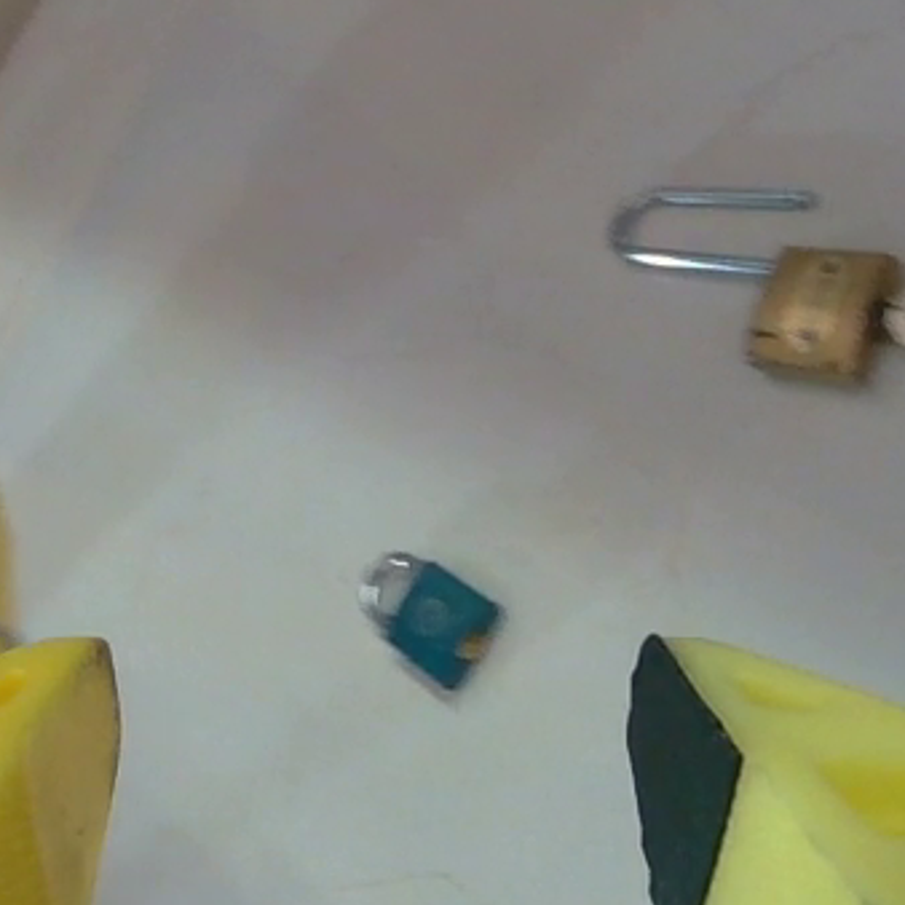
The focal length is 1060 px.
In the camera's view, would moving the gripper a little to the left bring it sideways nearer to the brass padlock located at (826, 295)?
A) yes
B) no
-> B
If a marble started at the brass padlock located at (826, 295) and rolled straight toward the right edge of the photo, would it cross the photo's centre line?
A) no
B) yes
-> A
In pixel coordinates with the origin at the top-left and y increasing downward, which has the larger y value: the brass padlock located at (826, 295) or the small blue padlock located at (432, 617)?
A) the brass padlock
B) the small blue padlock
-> B
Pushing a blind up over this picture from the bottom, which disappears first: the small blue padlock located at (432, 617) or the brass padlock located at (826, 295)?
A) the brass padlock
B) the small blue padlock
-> B
